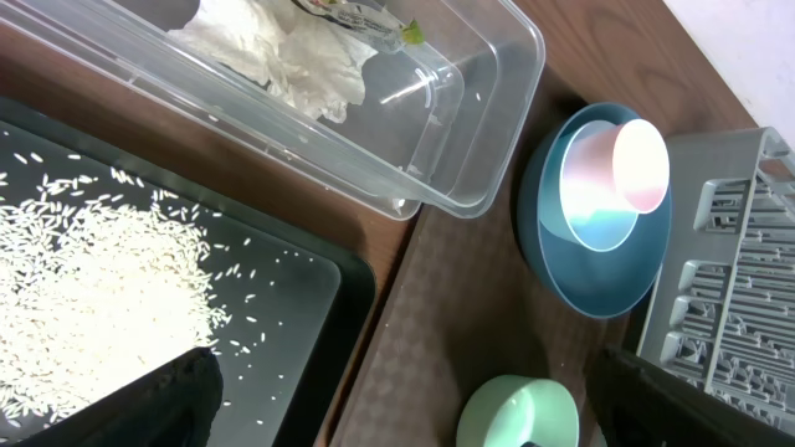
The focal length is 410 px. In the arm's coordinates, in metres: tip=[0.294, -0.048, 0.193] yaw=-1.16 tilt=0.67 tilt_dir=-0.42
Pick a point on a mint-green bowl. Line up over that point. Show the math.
Mint-green bowl: pixel (519, 410)
Where the gripper would land: (247, 268)
Offset right in the picture ≈ 0.228 m
Offset up in the picture ≈ -0.138 m
Picture right, in the arm's axes = (cos(yaw), sin(yaw)) = (cos(-1.16), sin(-1.16)) = (0.399, -0.917)
Picture up, in the arm's axes = (-sin(yaw), cos(yaw)) = (0.917, 0.399)
Move = offset right · picture right + offset up · picture up = 0.228 · (0.399, -0.917) + (-0.138) · (0.917, 0.399) = (-0.036, -0.264) m
New position = tip + move = (0.294, -0.048) + (-0.036, -0.264) = (0.258, -0.312) m
Length of the move = √((-0.036)² + (-0.264)²) = 0.266 m
Lined up to begin with (within 0.02 m)? 0.266 ≥ 0.02, so no
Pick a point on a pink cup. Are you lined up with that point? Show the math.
Pink cup: pixel (616, 174)
Where the gripper would land: (247, 268)
Offset right in the picture ≈ 0.255 m
Offset up in the picture ≈ 0.069 m
Picture right, in the arm's axes = (cos(yaw), sin(yaw)) = (cos(-1.16), sin(-1.16)) = (0.399, -0.917)
Picture up, in the arm's axes = (-sin(yaw), cos(yaw)) = (0.917, 0.399)
Move = offset right · picture right + offset up · picture up = 0.255 · (0.399, -0.917) + 0.069 · (0.917, 0.399) = (0.165, -0.206) m
New position = tip + move = (0.294, -0.048) + (0.165, -0.206) = (0.459, -0.254) m
Length of the move = √(0.165² + (-0.206)²) = 0.264 m
Lined up (within 0.02 m)? 0.264 ≥ 0.02, so no
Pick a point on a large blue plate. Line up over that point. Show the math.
Large blue plate: pixel (600, 281)
Where the gripper would land: (247, 268)
Offset right in the picture ≈ 0.338 m
Offset up in the picture ≈ -0.030 m
Picture right, in the arm's axes = (cos(yaw), sin(yaw)) = (cos(-1.16), sin(-1.16)) = (0.399, -0.917)
Picture up, in the arm's axes = (-sin(yaw), cos(yaw)) = (0.917, 0.399)
Move = offset right · picture right + offset up · picture up = 0.338 · (0.399, -0.917) + (-0.030) · (0.917, 0.399) = (0.107, -0.322) m
New position = tip + move = (0.294, -0.048) + (0.107, -0.322) = (0.401, -0.370) m
Length of the move = √(0.107² + (-0.322)²) = 0.339 m
Lined up to begin with (within 0.02 m)? 0.339 ≥ 0.02, so no
